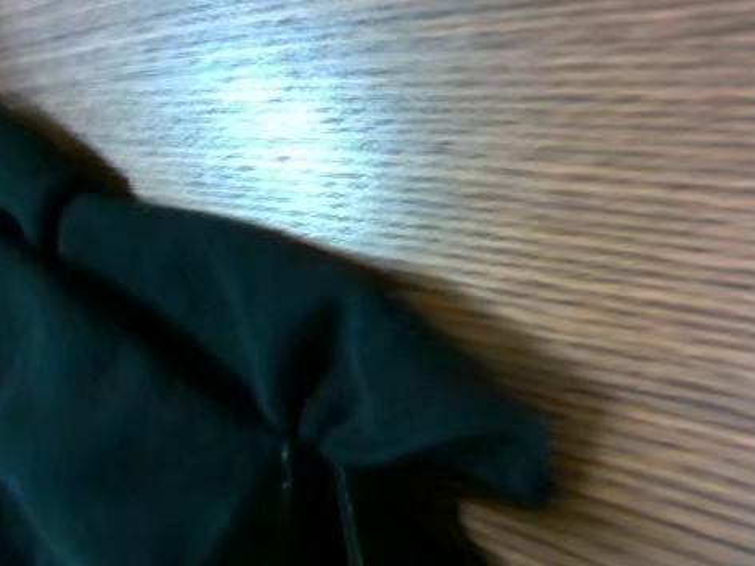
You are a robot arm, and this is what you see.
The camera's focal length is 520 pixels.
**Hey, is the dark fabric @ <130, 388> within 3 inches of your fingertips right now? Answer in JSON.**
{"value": true}

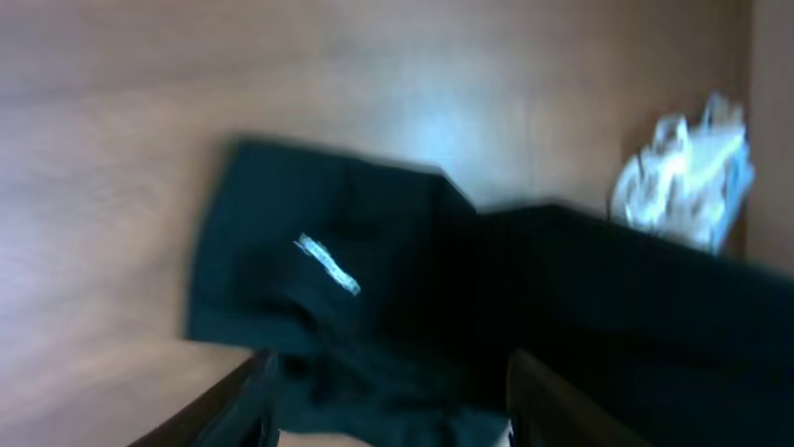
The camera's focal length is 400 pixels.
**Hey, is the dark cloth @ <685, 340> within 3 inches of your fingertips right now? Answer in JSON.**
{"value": false}

